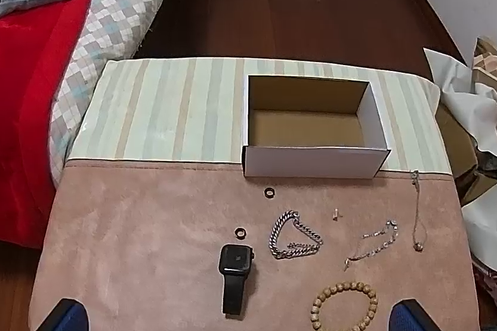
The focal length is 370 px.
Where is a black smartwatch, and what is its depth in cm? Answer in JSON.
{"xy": [235, 257], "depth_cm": 38.5}
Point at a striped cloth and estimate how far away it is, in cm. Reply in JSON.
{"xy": [152, 108], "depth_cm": 53.9}
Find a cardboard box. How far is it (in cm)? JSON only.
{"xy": [305, 127], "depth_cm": 51.9}
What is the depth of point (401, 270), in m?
0.42
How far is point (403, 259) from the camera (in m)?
0.43
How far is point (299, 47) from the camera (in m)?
1.26
